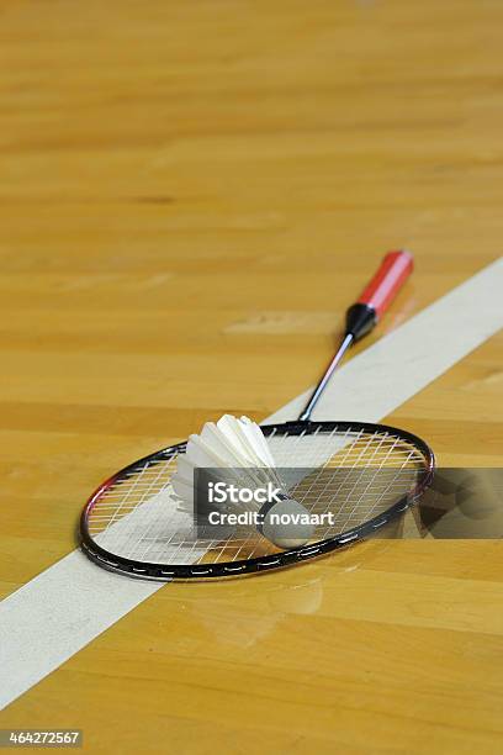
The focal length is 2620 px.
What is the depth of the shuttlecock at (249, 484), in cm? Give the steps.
Edge pixels: (221, 417), (296, 547)
Physical size ≈ 8.1 cm
Apparent size = sqrt((296 - 221)^2 + (547 - 417)^2) = 150 px
Depth = focal length * physical size / apparent size = 2620 * 8.1 / 150 = 141.5 cm
